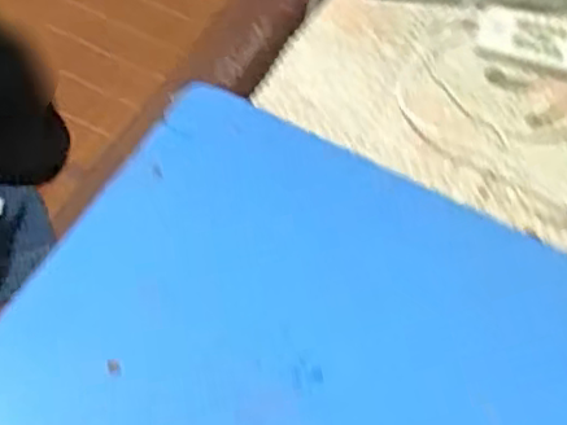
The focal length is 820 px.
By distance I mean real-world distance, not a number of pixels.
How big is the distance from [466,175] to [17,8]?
919 millimetres

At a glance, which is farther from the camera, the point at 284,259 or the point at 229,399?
the point at 284,259

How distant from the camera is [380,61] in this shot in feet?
2.55

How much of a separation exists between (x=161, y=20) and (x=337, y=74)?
66.4 cm

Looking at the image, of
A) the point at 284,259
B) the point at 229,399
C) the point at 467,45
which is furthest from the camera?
the point at 467,45

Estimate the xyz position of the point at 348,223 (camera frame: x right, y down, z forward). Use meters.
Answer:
(0.047, 0.008, 0.620)

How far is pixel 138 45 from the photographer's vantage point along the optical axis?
1.32 metres

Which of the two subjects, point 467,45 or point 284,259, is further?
point 467,45

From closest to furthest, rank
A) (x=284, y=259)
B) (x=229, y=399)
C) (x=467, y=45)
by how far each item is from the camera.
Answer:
(x=229, y=399) < (x=284, y=259) < (x=467, y=45)

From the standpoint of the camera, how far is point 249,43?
1248mm

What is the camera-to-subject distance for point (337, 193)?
631 millimetres

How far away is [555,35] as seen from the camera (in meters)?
0.81

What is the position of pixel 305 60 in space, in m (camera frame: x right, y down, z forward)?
(0.021, -0.145, 0.779)

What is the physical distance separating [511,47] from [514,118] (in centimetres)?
8.4

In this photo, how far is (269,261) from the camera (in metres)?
0.59

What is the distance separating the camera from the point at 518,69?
800 millimetres

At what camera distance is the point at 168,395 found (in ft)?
1.75

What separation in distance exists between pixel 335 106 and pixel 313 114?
0.070 feet

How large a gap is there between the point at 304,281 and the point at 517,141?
269mm

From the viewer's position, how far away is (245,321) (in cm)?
57.0

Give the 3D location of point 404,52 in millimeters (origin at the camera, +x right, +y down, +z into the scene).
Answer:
(113, -151, 785)

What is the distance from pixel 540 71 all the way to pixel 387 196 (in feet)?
0.84
